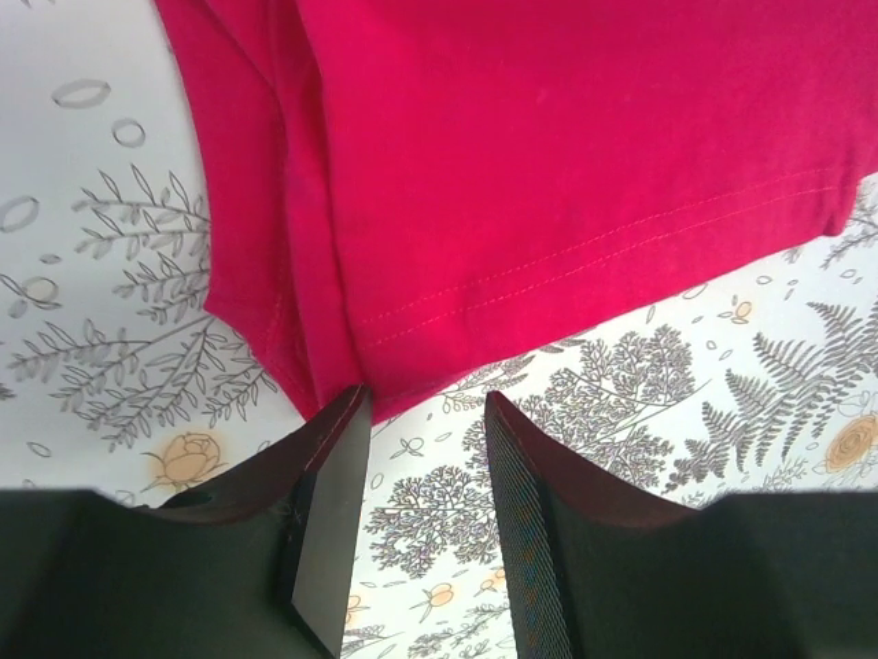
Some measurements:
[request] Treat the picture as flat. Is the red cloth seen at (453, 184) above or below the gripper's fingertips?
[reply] above
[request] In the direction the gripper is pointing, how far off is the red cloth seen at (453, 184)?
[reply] 4.8 cm
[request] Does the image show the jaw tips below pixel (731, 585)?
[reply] no
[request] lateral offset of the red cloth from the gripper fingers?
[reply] 0.8 cm right
